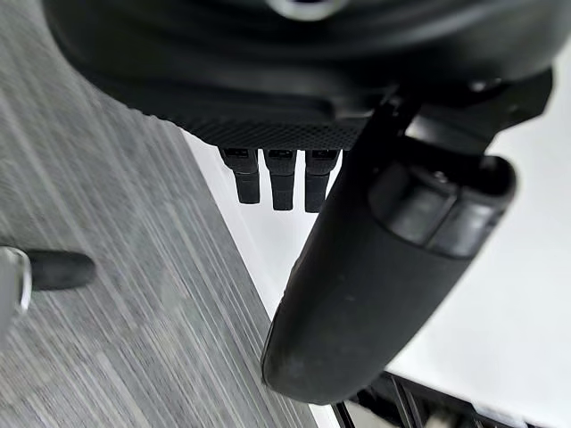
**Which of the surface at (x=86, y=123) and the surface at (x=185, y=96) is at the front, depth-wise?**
the surface at (x=185, y=96)

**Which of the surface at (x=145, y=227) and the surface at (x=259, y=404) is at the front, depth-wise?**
the surface at (x=145, y=227)

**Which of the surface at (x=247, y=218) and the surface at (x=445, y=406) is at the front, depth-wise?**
the surface at (x=445, y=406)

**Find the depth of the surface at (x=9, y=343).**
16.9 inches

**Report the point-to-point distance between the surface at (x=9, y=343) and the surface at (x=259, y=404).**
21.2 inches

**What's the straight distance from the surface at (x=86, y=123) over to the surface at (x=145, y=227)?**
9.0 inches

